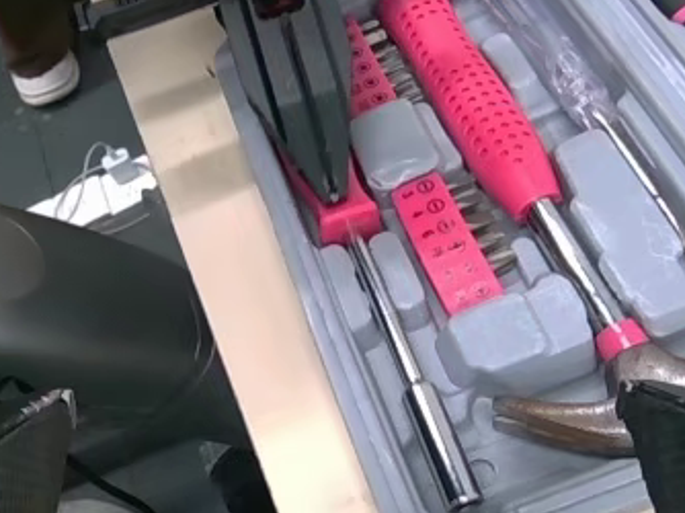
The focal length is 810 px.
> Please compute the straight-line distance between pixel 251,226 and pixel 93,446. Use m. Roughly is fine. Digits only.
0.24
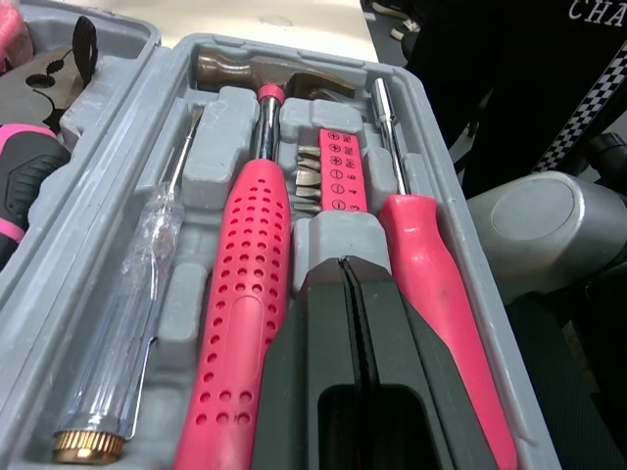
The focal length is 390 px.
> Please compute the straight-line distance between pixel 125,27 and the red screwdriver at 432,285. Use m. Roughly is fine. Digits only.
0.18
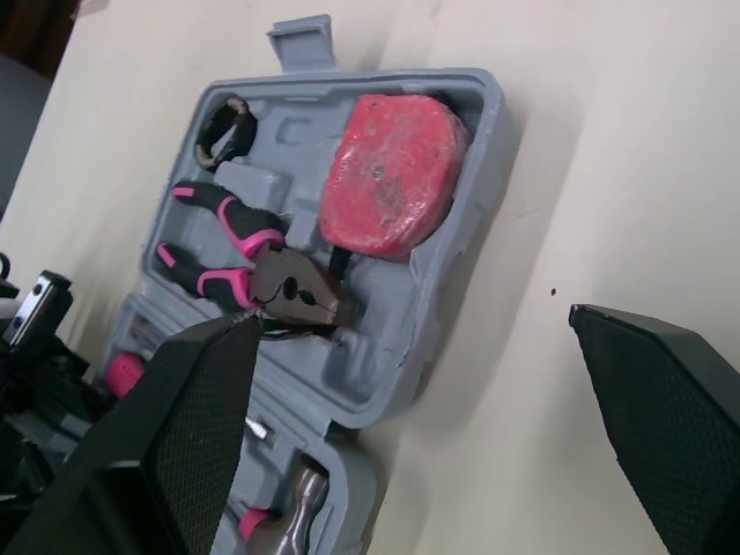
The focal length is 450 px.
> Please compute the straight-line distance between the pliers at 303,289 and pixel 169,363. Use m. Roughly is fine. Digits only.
0.10
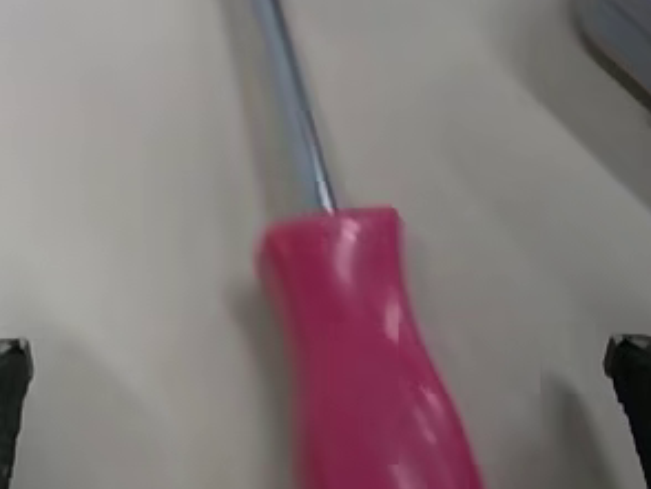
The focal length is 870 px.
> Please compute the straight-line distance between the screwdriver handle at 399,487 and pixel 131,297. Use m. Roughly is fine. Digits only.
0.05
